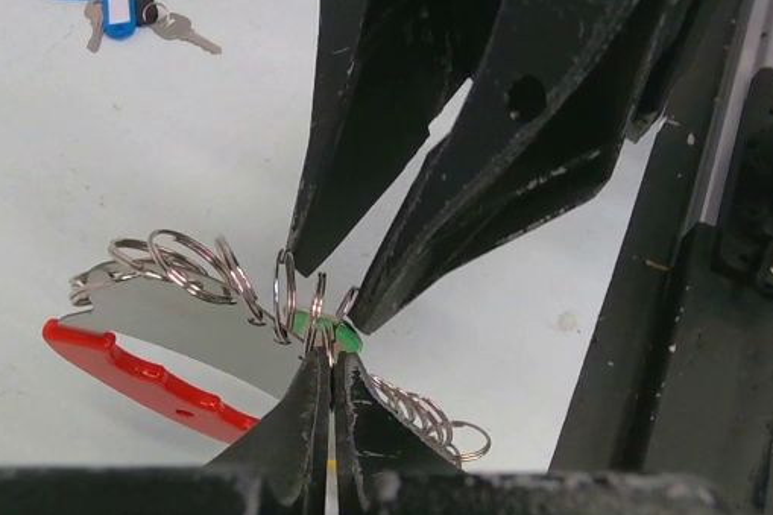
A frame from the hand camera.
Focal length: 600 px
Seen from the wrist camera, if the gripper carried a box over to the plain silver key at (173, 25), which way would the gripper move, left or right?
left
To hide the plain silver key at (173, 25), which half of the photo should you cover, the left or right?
left
